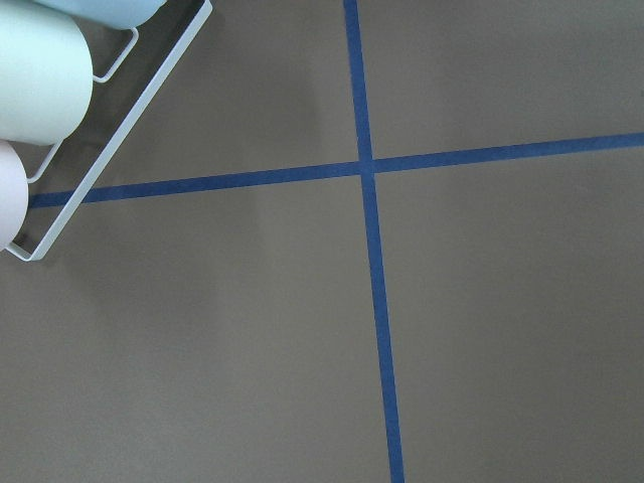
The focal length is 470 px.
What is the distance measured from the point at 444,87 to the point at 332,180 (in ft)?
0.343

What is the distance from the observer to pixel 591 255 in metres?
0.340

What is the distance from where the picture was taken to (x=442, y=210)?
34.0cm

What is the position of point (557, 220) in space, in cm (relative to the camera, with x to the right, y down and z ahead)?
(17.1, -1.7, 34.0)

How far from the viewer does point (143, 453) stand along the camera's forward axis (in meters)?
0.347

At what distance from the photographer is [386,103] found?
13.27 inches

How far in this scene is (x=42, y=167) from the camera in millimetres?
339

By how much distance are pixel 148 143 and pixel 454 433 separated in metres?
0.308

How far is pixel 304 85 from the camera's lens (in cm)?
33.7

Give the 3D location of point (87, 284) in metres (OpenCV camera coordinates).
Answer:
(-0.172, 0.029, 0.343)

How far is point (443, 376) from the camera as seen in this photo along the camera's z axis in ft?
1.129

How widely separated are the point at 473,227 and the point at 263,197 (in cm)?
15.4

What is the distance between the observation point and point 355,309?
34.3 cm

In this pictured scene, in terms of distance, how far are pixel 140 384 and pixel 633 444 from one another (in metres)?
0.368

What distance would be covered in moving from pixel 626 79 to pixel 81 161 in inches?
15.69

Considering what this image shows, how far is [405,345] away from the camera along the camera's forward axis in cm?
34.3

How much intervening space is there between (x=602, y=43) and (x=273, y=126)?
244mm

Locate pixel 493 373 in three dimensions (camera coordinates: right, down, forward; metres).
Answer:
(0.126, 0.095, 0.344)
